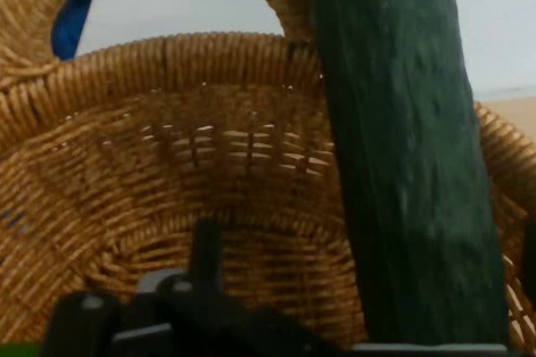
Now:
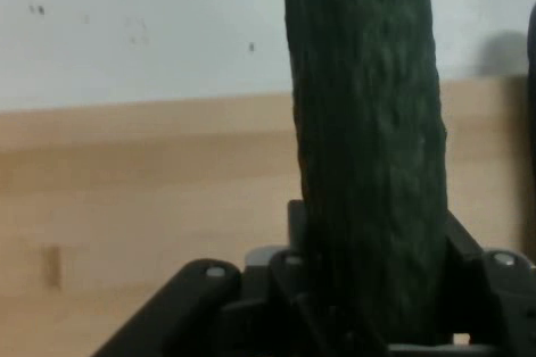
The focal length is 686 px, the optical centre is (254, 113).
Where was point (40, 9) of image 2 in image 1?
out of view
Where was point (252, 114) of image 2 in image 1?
out of view
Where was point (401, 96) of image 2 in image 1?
moved
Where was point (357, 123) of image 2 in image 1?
moved
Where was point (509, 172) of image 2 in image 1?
out of view
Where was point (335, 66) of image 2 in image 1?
moved
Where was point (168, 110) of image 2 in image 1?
out of view
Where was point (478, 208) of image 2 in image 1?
out of view
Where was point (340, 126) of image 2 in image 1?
moved
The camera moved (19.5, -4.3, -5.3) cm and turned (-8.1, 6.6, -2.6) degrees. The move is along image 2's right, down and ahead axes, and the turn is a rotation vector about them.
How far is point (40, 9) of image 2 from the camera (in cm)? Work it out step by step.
Match in image 1: out of view, so can't triangulate
Depth by eye ≈ 38.2 cm
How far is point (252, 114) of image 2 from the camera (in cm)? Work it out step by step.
Match in image 1: out of view, so can't triangulate
Depth by eye ≈ 34.1 cm
